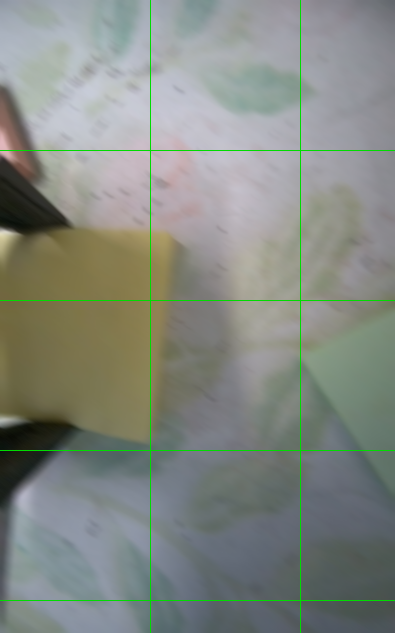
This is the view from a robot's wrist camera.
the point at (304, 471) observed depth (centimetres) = 7.5
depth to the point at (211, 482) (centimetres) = 8.1
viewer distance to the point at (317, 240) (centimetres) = 7.5
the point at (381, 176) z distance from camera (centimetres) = 7.1
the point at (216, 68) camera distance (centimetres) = 8.3
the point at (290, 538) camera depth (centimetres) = 7.5
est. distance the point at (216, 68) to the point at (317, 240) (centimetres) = 7.4
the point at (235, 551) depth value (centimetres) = 7.9
